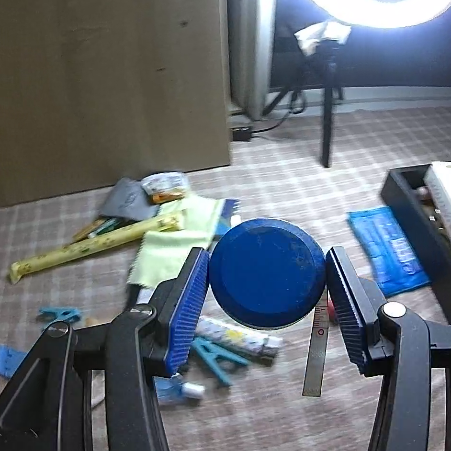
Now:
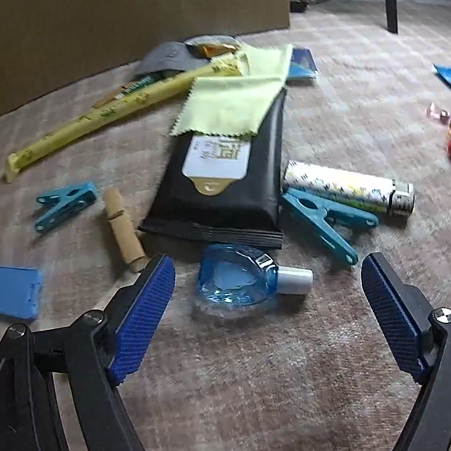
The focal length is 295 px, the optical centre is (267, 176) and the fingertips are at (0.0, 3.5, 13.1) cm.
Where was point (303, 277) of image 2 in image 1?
[198, 390]
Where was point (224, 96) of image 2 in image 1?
[165, 254]
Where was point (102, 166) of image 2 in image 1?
[82, 293]
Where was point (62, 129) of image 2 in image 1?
[52, 253]
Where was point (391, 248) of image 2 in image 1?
[258, 378]
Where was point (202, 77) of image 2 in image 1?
[151, 231]
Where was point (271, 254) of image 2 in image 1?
[182, 374]
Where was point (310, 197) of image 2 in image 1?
[208, 344]
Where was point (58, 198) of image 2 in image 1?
[55, 314]
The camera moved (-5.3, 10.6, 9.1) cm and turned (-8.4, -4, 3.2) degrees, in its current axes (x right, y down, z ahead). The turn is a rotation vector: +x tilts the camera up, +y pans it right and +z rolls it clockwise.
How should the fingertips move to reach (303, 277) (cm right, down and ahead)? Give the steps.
Same point in image 1: (198, 390)
Lens distortion: too large to triangulate
Estimated depth ~ 13.4 cm
Right of the camera ~ 1.7 cm
Down from the camera ~ 4.8 cm
Offset = (right, down, depth) - fingertips = (1.7, 4.8, 13.4) - (0.0, 3.5, 13.1) = (1.7, 1.3, 0.3) cm
Would closing now pinch that exact spot? maybe
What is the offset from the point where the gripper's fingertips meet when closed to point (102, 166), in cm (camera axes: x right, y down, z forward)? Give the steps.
Same point in image 1: (82, 293)
Lens distortion: too large to triangulate
Estimated depth ~ 20.0 cm
Right of the camera ~ -12.7 cm
Down from the camera ~ -0.8 cm
Offset = (right, down, depth) - fingertips = (-12.7, -0.8, 20.0) - (0.0, 3.5, 13.1) = (-12.7, -4.3, 6.9) cm
Would closing now pinch that exact spot? no
